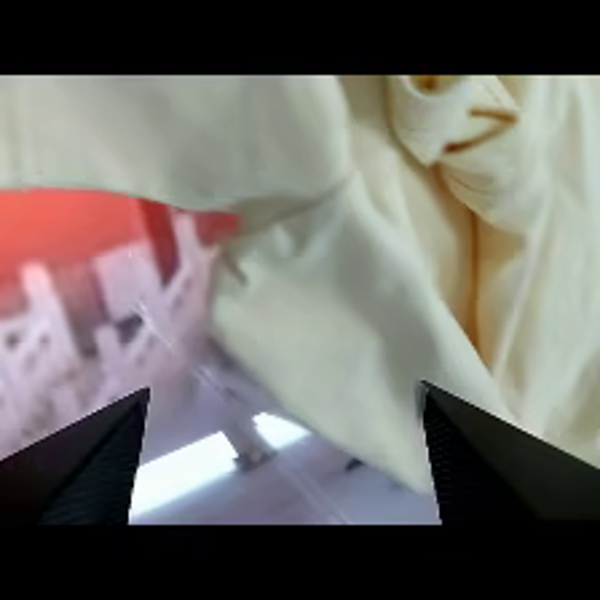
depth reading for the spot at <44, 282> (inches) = 8.7
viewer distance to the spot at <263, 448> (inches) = 11.7
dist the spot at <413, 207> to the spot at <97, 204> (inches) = 5.5
